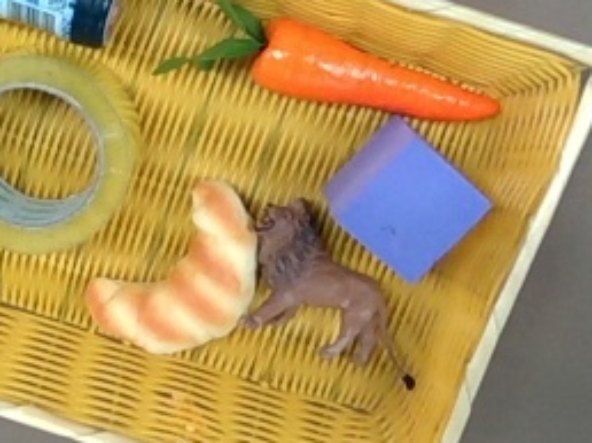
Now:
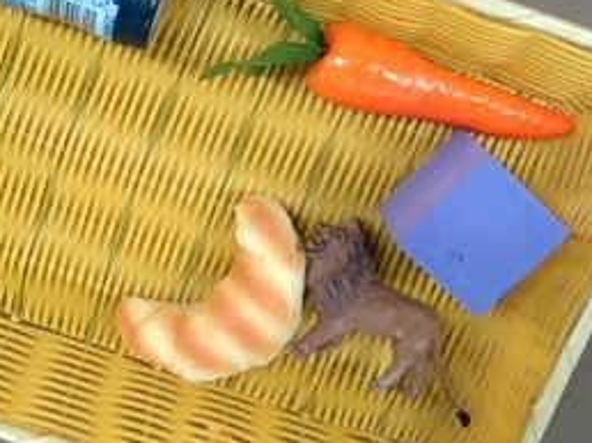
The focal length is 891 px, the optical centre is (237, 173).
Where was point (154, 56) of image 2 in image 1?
[112, 54]
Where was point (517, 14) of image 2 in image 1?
[434, 6]
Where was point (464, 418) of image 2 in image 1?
[409, 382]
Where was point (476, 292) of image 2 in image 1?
[409, 263]
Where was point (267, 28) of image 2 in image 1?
[215, 26]
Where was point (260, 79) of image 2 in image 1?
[210, 72]
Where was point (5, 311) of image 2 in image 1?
out of view
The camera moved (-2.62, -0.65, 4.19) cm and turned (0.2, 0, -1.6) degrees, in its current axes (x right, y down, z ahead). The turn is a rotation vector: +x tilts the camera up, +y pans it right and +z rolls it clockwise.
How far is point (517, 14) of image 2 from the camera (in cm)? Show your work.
Match in image 1: (434, 6)
Lens distortion: small
Corrected for the turn = (434, 6) rotated by (-0.2, 0, 1.6) degrees = (438, 15)
Parallax in x = 438 - 517 = -79 px
Pixels from centre = 438 - 237 = 201 px
Depth = (focal length * move right - pixels from centre * move ahead) / parallax = (891 * (-2.62) - 201 * 4.19) / (-79) = (-2334.42 - 842.19) / (-79) = -3176.61 / (-79) = 40.2 cm
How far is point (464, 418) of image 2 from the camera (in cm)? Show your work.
Match in image 1: (409, 382)
Lens distortion: small
Corrected for the turn = (409, 382) rotated by (-0.2, 0, 1.6) degrees = (403, 390)
Parallax in x = 403 - 464 = -61 px
Pixels from centre = 403 - 237 = 166 px
Depth = (focal length * move right - pixels from centre * move ahead) / parallax = (891 * (-2.62) - 166 * 4.19) / (-61) = (-2334.42 - 695.54) / (-61) = -3029.96 / (-61) = 49.7 cm
